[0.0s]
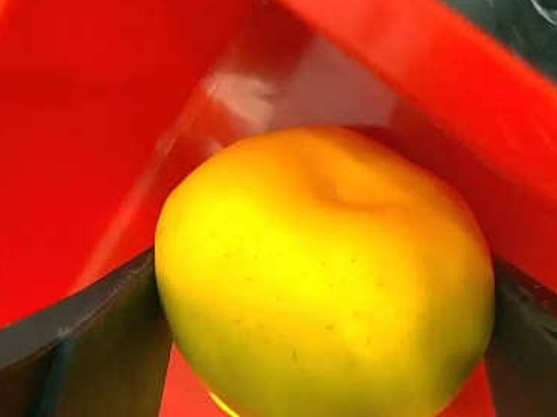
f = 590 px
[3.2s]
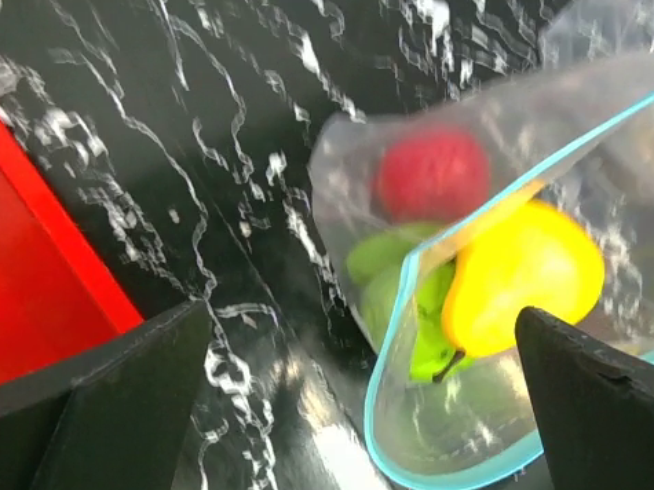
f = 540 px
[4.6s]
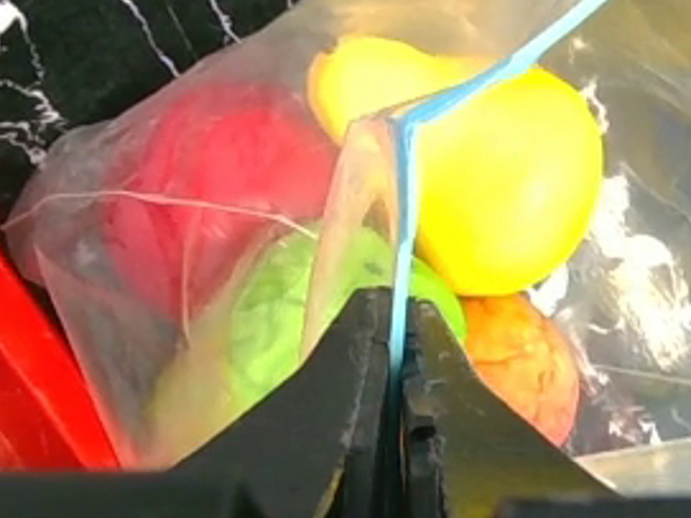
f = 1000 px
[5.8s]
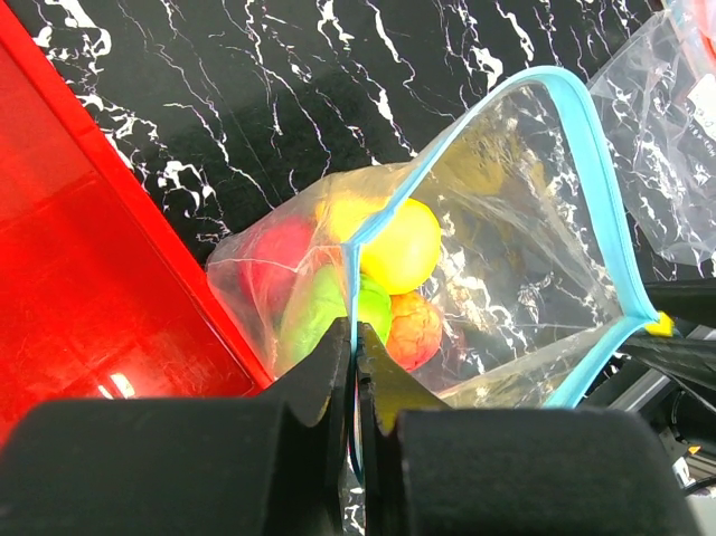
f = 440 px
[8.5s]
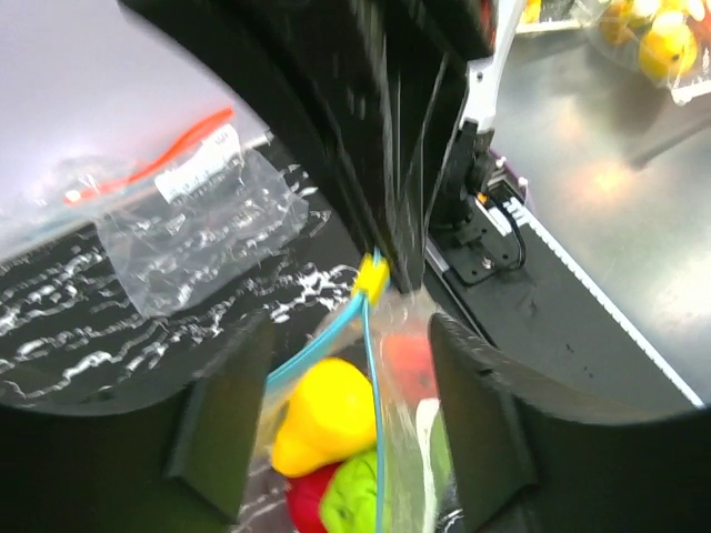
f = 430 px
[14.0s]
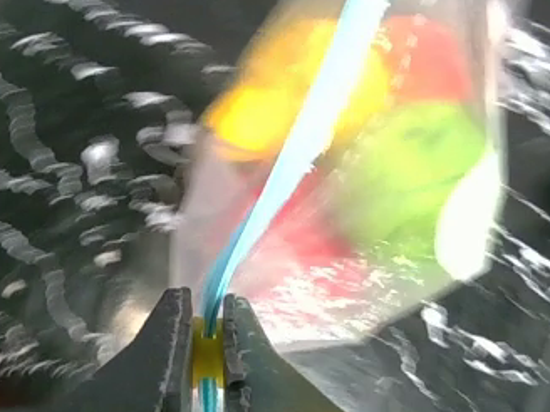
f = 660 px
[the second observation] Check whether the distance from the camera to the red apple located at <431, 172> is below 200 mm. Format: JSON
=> {"value": false}
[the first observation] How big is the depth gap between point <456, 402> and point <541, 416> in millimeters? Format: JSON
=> {"value_mm": 65}
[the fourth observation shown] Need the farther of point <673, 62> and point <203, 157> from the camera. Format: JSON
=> {"value": "point <673, 62>"}
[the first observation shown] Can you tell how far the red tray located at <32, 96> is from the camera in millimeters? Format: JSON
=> {"value_mm": 132}
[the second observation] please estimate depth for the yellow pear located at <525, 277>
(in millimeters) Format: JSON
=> {"value_mm": 248}
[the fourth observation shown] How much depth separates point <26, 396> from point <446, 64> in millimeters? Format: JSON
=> {"value_mm": 111}
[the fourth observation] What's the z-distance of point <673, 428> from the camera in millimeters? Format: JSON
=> {"value_mm": 469}
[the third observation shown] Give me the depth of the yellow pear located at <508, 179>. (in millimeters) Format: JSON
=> {"value_mm": 284}
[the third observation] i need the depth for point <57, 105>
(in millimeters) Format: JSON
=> {"value_mm": 330}
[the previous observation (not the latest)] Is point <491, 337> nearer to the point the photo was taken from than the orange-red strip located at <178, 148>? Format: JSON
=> {"value": true}
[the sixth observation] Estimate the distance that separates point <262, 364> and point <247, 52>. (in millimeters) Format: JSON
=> {"value_mm": 302}
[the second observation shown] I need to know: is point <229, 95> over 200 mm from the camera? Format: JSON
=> {"value": true}
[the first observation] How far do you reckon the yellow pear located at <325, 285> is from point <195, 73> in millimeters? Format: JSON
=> {"value_mm": 92}
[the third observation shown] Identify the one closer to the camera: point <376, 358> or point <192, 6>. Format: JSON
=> {"value": "point <376, 358>"}
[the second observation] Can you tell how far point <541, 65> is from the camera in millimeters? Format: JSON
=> {"value_mm": 476}
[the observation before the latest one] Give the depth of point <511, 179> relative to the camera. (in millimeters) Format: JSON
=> {"value_mm": 535}
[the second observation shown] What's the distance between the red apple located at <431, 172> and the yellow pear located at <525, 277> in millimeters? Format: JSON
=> {"value_mm": 146}
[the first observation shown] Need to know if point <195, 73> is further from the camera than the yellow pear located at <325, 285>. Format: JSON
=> {"value": true}
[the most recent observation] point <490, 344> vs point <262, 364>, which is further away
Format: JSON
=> {"value": "point <490, 344>"}
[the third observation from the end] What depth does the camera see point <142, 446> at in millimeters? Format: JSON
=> {"value_mm": 32}
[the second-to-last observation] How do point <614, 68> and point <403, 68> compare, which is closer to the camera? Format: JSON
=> {"value": "point <403, 68>"}
